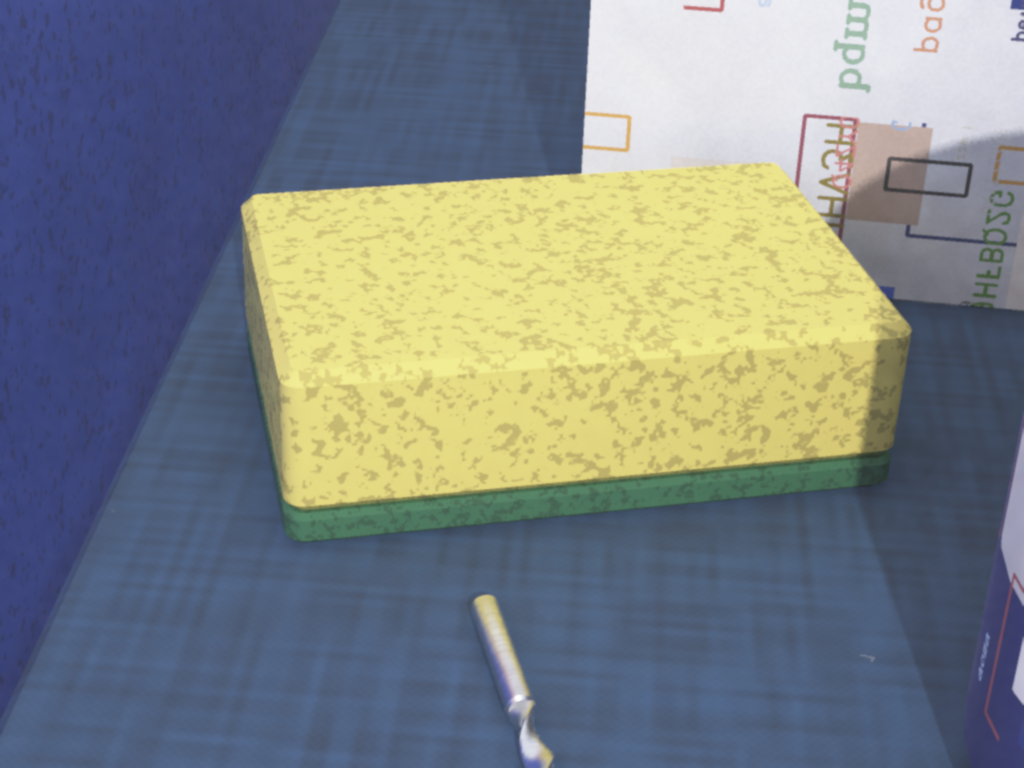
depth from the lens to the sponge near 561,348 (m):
0.309
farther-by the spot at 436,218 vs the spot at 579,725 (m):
0.070
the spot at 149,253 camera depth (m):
0.908
